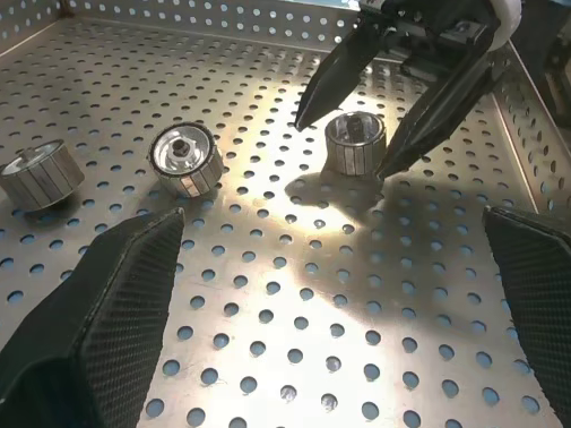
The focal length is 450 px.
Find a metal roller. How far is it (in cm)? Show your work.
Location: (185, 159)
Endpoints: (170, 127), (203, 193)
Size in pixels = sqrt((203 - 170)**2 + (193 - 127)**2) = 74 px
Actual size ~ 4.0 cm
Depth = focal length * actual size / size in pixels = 450 * 4.0 / 74 = 24.3 cm
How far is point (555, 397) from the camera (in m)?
0.076
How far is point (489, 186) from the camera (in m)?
0.258
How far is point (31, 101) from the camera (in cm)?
30.1
